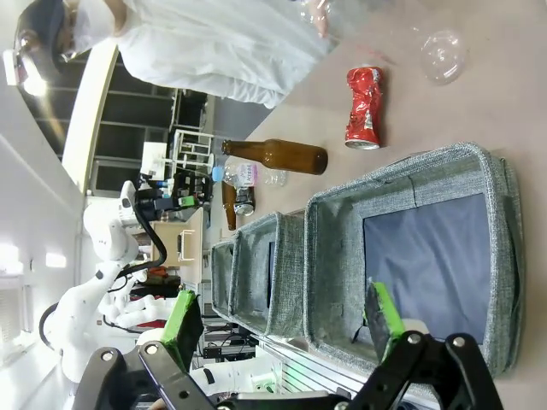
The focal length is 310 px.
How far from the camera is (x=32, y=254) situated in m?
2.568

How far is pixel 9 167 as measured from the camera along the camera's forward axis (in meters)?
2.026

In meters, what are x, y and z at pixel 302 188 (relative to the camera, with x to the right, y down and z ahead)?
(0.061, -0.047, 0.652)

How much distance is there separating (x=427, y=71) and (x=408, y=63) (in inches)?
1.63

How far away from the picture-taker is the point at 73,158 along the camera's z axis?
4.415 metres

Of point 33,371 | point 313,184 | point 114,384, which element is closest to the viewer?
point 114,384

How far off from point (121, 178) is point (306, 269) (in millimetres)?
5222

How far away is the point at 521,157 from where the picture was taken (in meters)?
0.231

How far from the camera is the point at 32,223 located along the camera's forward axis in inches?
101.86

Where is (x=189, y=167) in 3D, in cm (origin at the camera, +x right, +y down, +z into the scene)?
(-130.3, -66.1, 463.4)

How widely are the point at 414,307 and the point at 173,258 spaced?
2354 mm

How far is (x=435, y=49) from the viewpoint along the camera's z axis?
0.328m

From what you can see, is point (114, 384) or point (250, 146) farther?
point (250, 146)

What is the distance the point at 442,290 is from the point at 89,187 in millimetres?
5550

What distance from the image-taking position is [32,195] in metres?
2.590

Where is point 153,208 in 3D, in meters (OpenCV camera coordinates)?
(-0.316, -0.004, 0.773)

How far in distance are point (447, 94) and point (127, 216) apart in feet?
2.465

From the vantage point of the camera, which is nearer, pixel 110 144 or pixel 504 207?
pixel 504 207

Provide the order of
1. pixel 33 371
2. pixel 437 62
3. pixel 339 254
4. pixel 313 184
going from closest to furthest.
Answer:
pixel 437 62 → pixel 339 254 → pixel 313 184 → pixel 33 371

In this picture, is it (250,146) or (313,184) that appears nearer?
(250,146)

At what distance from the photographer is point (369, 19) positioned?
454 millimetres

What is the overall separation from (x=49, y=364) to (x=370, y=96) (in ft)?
13.363

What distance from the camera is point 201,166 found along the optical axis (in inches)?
185.35
